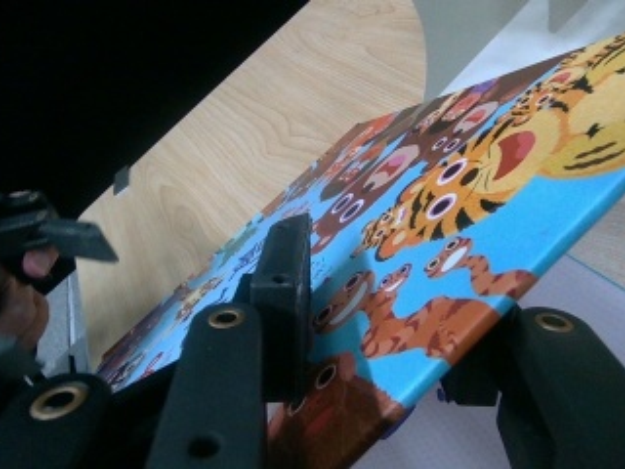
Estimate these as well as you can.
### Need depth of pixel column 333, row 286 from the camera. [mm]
107 mm

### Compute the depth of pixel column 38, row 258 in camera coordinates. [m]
0.244 m

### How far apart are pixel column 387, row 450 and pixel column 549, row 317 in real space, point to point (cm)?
13.9 cm

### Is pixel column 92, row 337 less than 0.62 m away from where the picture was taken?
Yes

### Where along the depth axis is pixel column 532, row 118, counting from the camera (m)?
0.091 m

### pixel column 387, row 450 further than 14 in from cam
No

